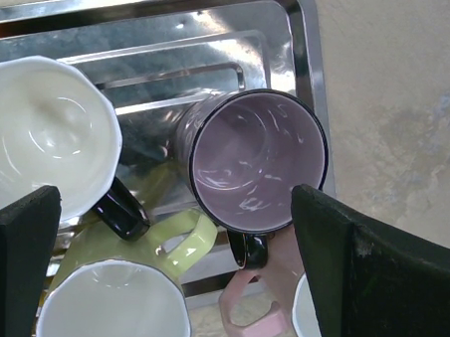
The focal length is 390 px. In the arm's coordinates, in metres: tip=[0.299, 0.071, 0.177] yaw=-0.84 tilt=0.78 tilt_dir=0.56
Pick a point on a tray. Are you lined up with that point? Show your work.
Tray: pixel (151, 6)
Going straight down, the gripper lands at: (143, 144)
Error right in the image ≈ 0.008 m
Error up in the image ≈ 0.106 m
Image right, in the arm's axes = (cos(yaw), sin(yaw)) = (cos(-0.84), sin(-0.84)) = (0.667, -0.745)
Image up, in the arm's axes = (-sin(yaw), cos(yaw)) = (0.745, 0.667)
Move = error right * image right + error up * image up = 0.008 * (0.667, -0.745) + 0.106 * (0.745, 0.667) = (0.084, 0.065) m
New position = tip + move = (0.299, 0.071) + (0.084, 0.065) = (0.383, 0.136) m
Distance to move = sqrt(0.084^2 + 0.065^2) = 0.106 m
Lined up (within 0.02 m)? 0.106 >= 0.02, so no
